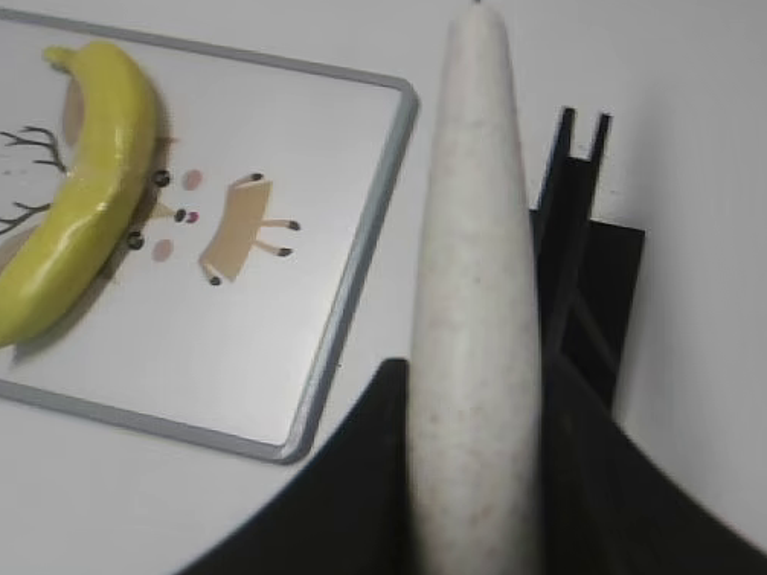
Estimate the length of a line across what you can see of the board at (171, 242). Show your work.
Physical size ≈ 22.8 cm
Opposite edges: (138, 429), (207, 45)
Size in pixels = √((207 − 138)² + (429 − 45)²) = 390 px
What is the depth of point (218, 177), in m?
0.425
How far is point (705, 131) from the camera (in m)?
0.424
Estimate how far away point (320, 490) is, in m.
0.081
